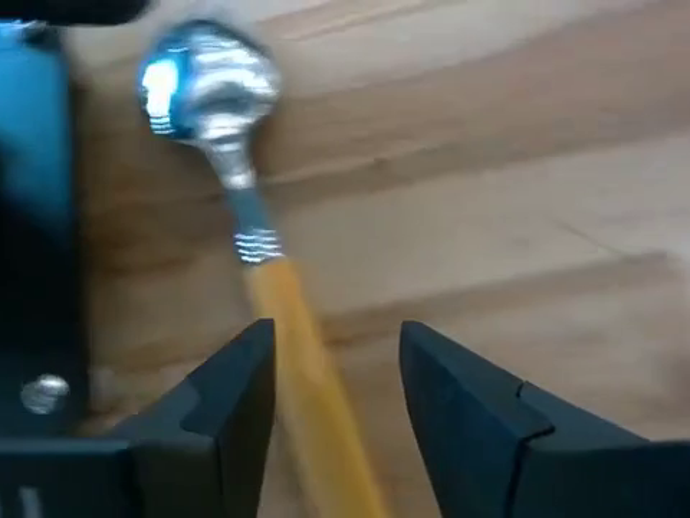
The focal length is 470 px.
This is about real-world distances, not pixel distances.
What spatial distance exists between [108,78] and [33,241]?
57mm

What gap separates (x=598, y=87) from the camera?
142 mm

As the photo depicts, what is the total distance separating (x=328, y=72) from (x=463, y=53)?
0.041 metres

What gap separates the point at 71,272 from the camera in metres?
0.128

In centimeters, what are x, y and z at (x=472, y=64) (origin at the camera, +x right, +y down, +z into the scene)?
(3.8, -5.8, 14.4)

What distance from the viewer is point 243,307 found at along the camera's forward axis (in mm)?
130

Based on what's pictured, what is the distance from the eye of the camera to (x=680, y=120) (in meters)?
0.140

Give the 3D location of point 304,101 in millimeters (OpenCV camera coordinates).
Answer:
(-13, -48, 142)

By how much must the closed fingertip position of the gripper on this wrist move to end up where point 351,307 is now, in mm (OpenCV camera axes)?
(2, -7, 21)

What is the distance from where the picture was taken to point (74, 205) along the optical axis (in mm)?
133

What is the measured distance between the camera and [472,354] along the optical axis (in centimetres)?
8.9

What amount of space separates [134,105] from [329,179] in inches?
2.65

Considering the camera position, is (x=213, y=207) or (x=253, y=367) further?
(x=213, y=207)

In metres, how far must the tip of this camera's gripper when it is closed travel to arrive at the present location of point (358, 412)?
0.026

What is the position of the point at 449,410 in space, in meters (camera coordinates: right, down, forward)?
(0.017, 0.026, 0.080)

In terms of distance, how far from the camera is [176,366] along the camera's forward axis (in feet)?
0.420

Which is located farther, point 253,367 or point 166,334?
point 166,334

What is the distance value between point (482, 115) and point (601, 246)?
0.050 meters

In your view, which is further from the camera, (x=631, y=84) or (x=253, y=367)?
(x=631, y=84)

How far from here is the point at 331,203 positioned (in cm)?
13.6

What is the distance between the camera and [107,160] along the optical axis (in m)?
0.140

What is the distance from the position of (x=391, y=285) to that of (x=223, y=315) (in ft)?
0.158

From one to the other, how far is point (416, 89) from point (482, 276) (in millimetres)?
59

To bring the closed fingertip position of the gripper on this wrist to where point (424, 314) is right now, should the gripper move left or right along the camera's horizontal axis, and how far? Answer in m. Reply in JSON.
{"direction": "right", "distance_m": 0.022}

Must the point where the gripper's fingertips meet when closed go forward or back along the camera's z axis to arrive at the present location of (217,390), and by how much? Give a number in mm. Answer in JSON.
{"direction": "back", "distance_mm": 42}
